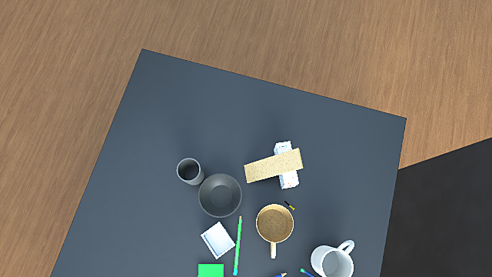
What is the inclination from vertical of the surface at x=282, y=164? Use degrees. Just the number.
48
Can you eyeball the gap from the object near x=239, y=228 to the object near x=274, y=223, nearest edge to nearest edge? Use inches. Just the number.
1.6
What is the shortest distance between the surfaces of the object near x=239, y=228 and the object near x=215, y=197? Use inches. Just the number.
1.0
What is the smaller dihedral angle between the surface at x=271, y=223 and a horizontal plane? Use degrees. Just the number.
0
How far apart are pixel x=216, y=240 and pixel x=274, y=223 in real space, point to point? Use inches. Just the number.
5.9
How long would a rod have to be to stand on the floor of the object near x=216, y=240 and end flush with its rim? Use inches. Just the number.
1.2
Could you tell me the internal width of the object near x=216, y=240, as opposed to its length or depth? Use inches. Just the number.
1.9
